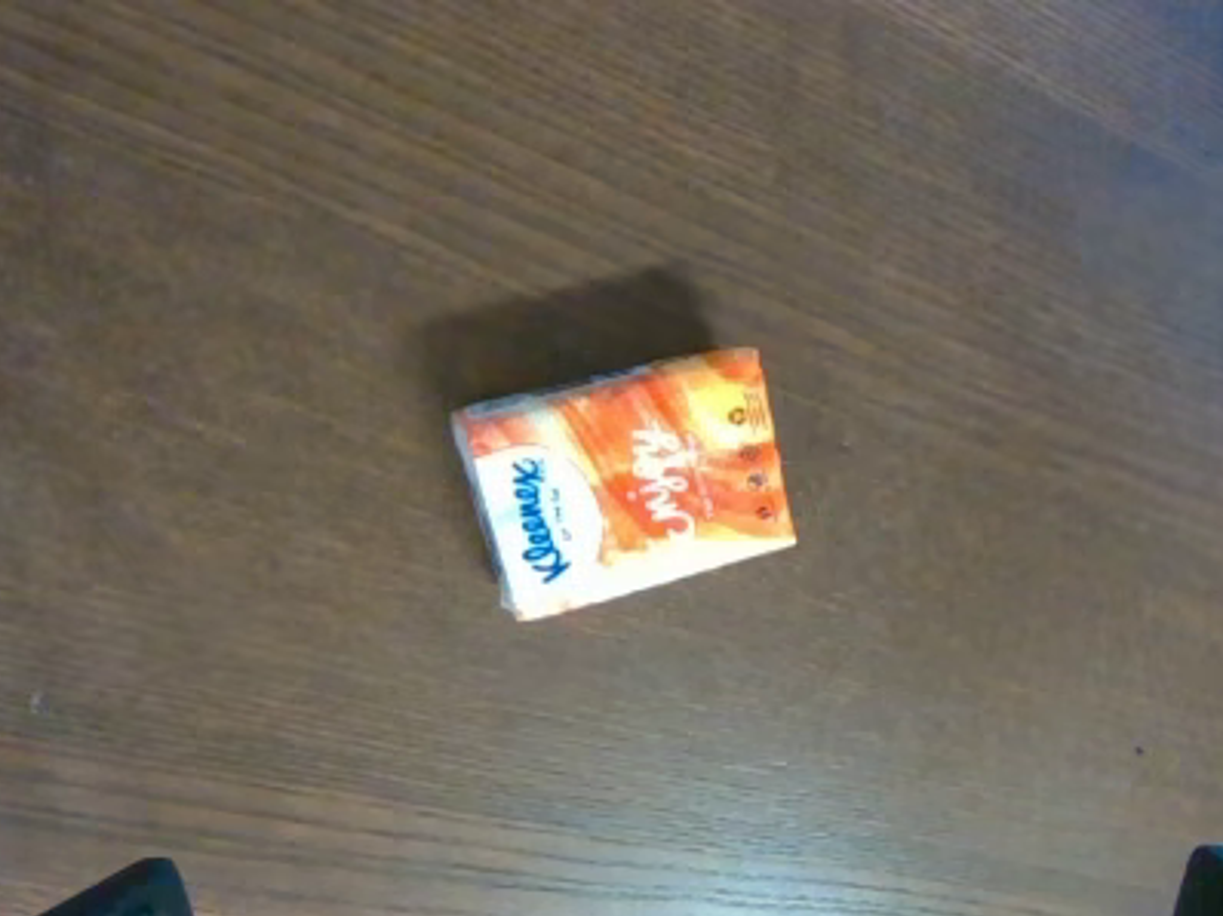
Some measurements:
Q1. Planning a pinch grasp on the small orange Kleenex pack located at (622, 462): how wide is it (cm)?
A1. approx. 5.1 cm

